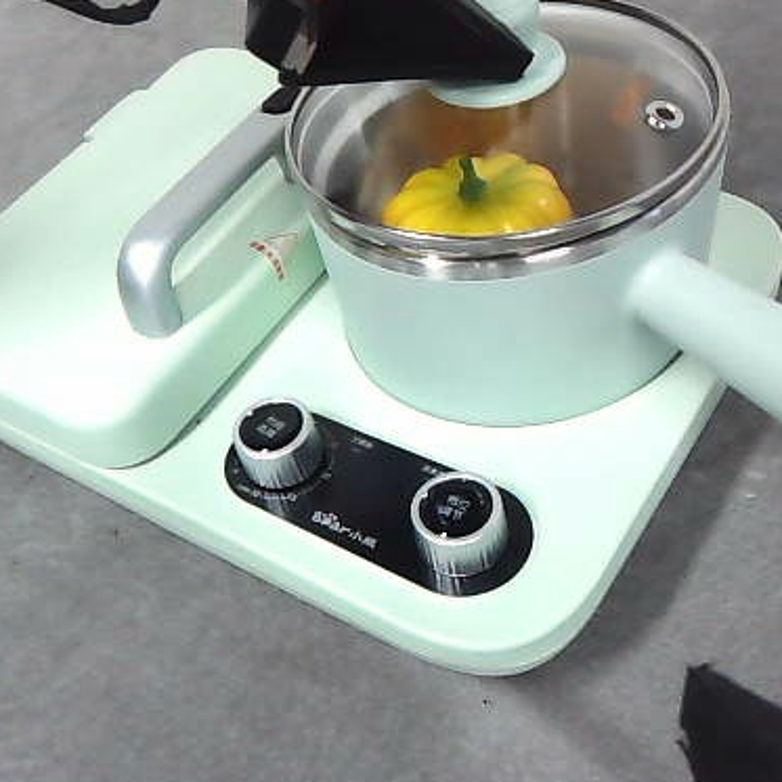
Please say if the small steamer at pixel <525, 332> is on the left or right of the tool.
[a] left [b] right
[b] right

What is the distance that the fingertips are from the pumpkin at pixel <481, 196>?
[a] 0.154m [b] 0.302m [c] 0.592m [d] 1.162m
[b] 0.302m

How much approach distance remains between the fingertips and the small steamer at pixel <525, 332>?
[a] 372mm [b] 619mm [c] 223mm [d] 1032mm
[c] 223mm

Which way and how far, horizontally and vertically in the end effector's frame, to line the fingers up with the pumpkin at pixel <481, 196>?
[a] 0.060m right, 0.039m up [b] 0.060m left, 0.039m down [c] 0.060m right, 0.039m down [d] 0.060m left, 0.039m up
[a] 0.060m right, 0.039m up

